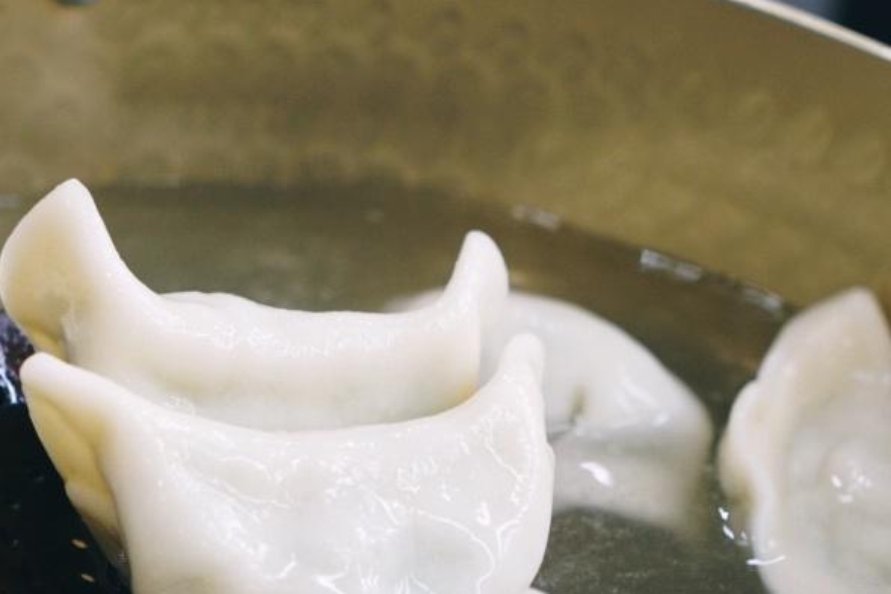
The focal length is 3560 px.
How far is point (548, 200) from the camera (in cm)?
50.5
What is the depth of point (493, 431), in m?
0.429
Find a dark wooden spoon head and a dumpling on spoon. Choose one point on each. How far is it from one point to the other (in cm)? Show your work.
Dark wooden spoon head: at (55, 555), depth ≈ 42.5 cm
Dumpling on spoon: at (308, 523), depth ≈ 42.1 cm
Offset across the image ≈ 3.0 cm
Depth offset = 42.5 - 42.1 = 0.4 cm
Total distance = √(offset across the image² + depth offset²) = √(3.0² + 0.4²) = 3.0 cm
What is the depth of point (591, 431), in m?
0.471
